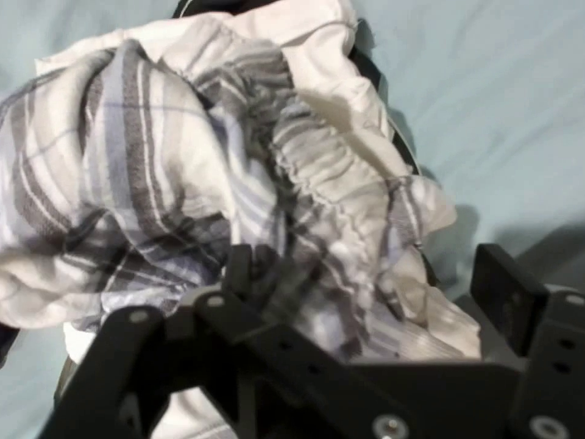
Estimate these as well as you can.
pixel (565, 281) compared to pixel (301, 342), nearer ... Pixel (301, 342)
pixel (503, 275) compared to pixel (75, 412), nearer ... Pixel (75, 412)
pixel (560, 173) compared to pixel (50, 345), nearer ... Pixel (560, 173)
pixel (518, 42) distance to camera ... 14.3 inches
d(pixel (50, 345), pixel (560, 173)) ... 19.7 inches
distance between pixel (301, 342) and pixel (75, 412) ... 1.7 inches
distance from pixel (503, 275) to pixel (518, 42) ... 11.6 inches
